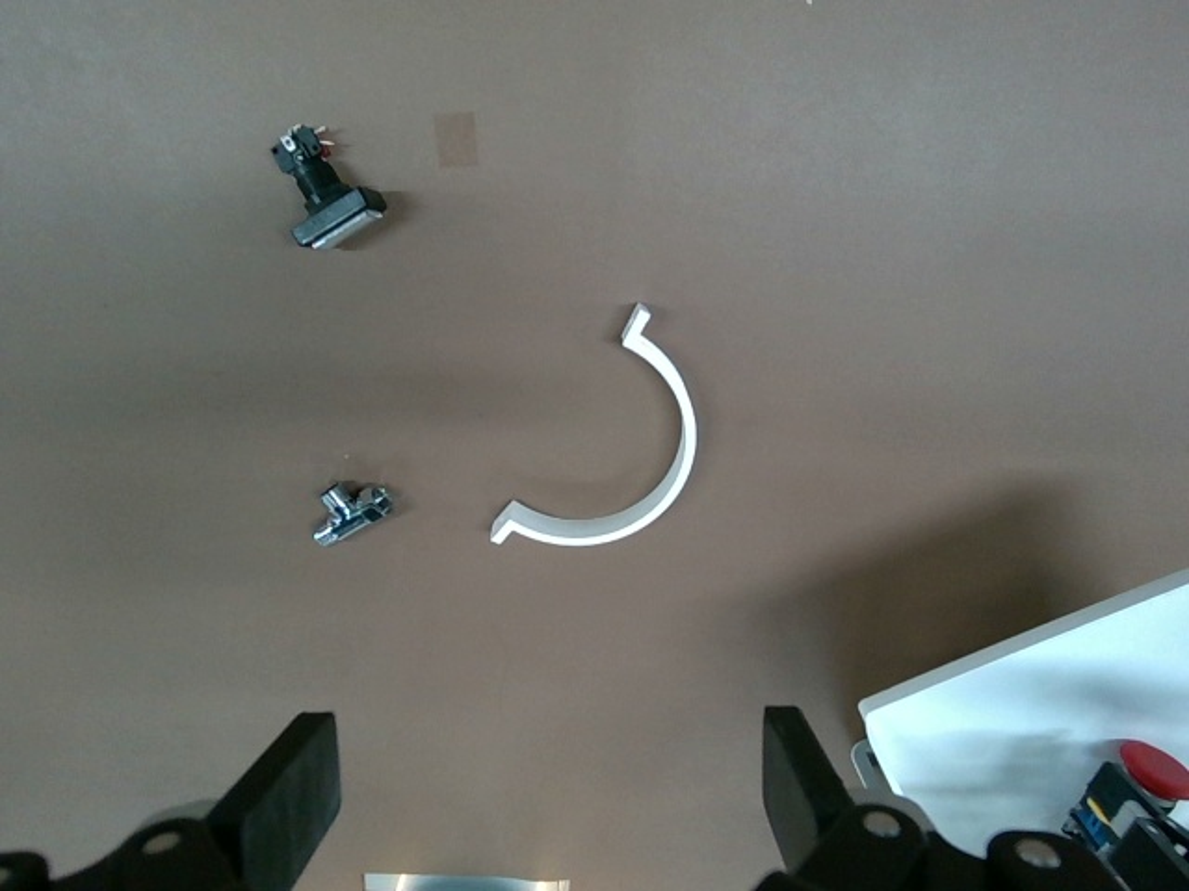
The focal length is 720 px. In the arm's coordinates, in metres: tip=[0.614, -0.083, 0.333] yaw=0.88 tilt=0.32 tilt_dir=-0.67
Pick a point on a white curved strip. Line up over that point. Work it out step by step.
White curved strip: at (517, 518)
Where the gripper would land: (577, 342)
Offset right in the picture ≈ -0.047 m
Offset up in the picture ≈ -0.122 m
Picture right, in the arm's axes = (cos(yaw), sin(yaw)) = (cos(0.88), sin(0.88)) = (0.637, 0.771)
Picture up, in the arm's axes = (-sin(yaw), cos(yaw)) = (-0.771, 0.637)
Move = offset right * picture right + offset up * picture up = -0.047 * (0.637, 0.771) + (-0.122) * (-0.771, 0.637) = (0.064, -0.114) m
Target = tip + move = (0.614, -0.083) + (0.064, -0.114) = (0.678, -0.197) m
Distance to move = sqrt(0.064^2 + (-0.114)^2) = 0.131 m
Lined up to begin with (within 0.02 m)? 0.131 >= 0.02, so no
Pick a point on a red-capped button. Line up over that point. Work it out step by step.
Red-capped button: at (1158, 771)
Where the gripper would land: (577, 342)
Offset right in the picture ≈ 0.329 m
Offset up in the picture ≈ -0.216 m
Picture right, in the arm's axes = (cos(yaw), sin(yaw)) = (cos(0.88), sin(0.88)) = (0.637, 0.771)
Picture up, in the arm's axes = (-sin(yaw), cos(yaw)) = (-0.771, 0.637)
Move = offset right * picture right + offset up * picture up = 0.329 * (0.637, 0.771) + (-0.216) * (-0.771, 0.637) = (0.376, 0.116) m
Target = tip + move = (0.614, -0.083) + (0.376, 0.116) = (0.990, 0.033) m
Distance to move = sqrt(0.376^2 + 0.116^2) = 0.393 m
Lined up to begin with (within 0.02 m)? 0.393 >= 0.02, so no
